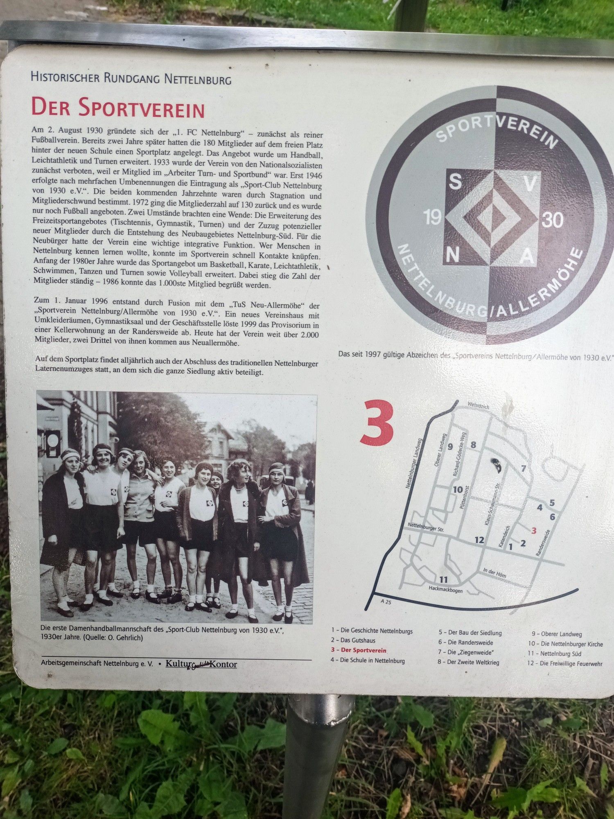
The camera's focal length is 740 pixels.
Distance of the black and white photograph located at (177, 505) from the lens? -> about 27.4 inches
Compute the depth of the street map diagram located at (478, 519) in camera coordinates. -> about 27.8 inches
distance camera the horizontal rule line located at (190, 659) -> about 28.2 inches
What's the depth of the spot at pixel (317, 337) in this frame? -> about 26.8 inches
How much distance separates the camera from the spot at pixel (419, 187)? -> about 26.7 inches
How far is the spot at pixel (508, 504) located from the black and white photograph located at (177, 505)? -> about 12.4 inches
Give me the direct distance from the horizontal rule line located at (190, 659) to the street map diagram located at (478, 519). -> about 12.2 inches
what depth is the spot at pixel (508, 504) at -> about 27.7 inches
